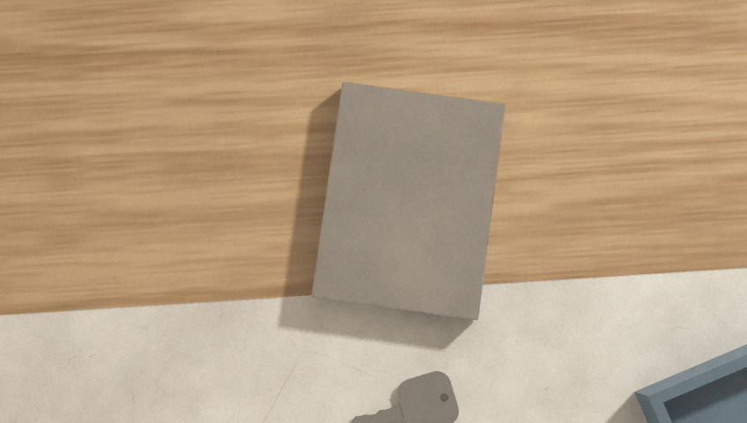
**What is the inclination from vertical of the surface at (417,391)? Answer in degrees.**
90°

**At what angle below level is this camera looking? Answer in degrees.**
85°

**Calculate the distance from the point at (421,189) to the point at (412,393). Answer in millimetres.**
100 mm

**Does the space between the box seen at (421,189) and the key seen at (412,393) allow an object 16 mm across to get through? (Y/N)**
Y

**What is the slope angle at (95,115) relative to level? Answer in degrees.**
0°

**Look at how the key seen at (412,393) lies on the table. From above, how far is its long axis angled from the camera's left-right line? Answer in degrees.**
17°

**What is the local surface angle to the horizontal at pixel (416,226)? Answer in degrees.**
0°

